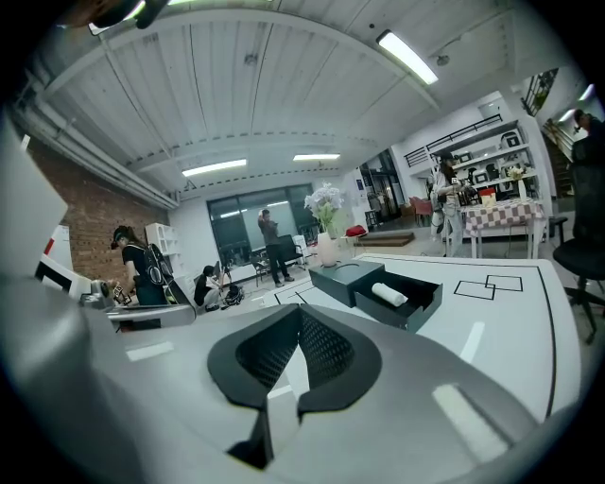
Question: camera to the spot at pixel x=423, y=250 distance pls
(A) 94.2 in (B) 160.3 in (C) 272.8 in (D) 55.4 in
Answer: A

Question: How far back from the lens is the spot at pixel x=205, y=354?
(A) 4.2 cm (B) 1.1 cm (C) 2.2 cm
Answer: A

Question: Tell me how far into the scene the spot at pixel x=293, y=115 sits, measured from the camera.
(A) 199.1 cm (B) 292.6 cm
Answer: A

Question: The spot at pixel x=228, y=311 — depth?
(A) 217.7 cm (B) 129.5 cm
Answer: A

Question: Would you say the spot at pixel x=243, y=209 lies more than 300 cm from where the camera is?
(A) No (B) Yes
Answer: B

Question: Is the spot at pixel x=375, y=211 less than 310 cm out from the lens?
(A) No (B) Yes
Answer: A

